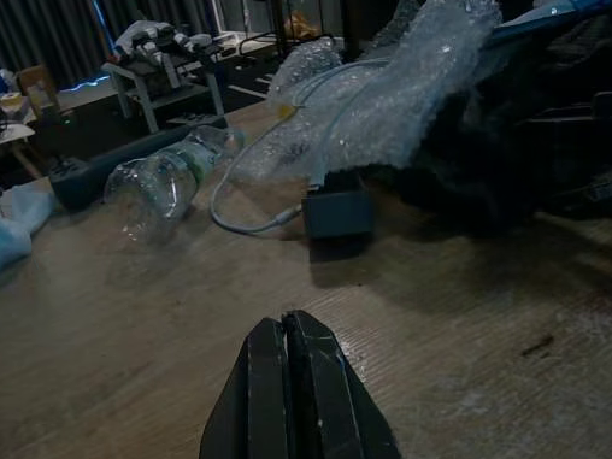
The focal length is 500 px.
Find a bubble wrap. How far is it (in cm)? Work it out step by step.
Pixel: (313, 58)
Endpoints: (268, 92), (333, 45)
Span in the image = √((333 − 268)² + (92 − 45)²) = 80 px
True span ≈ 8.1 cm
Distance from the camera = focal length × true span ÷ span in the image = 500 × 8.1 ÷ 80 = 50.6 cm
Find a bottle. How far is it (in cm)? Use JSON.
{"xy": [151, 190], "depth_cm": 38.2}
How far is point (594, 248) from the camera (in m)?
0.270
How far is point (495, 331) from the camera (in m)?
0.236
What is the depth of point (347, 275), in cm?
30.1
